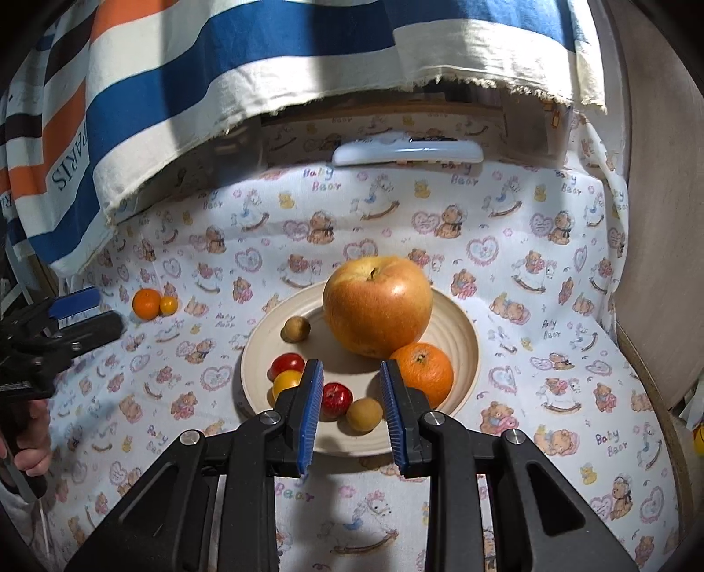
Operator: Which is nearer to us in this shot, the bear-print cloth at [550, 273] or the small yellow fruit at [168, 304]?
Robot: The bear-print cloth, it seems.
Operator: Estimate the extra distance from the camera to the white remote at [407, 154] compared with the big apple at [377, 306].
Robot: The gap is 1.3 in.
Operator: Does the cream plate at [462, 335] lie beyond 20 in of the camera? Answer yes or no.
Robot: No.
